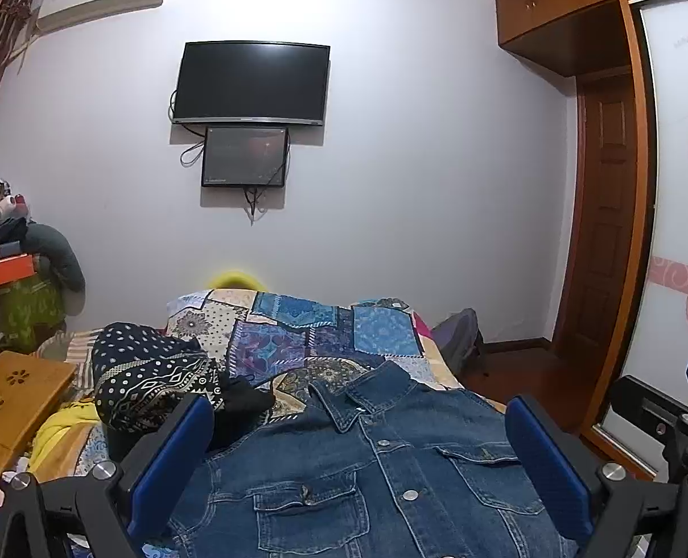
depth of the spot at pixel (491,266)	79.9 inches.
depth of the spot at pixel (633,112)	54.7 inches.
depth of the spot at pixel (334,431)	19.7 inches.
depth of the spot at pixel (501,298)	82.8 inches.
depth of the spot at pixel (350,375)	24.7 inches.
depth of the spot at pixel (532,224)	80.1 inches.
